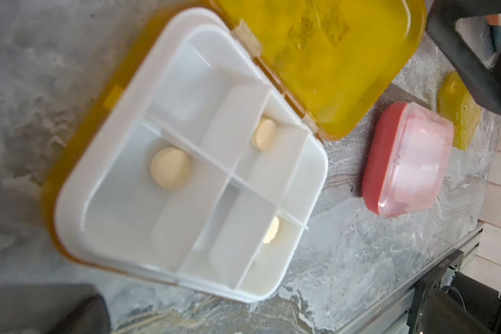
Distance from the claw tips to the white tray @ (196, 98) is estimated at 6.2 centimeters.
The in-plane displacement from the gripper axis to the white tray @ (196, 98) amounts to 2.1 centimeters to the left and 4.9 centimeters up.
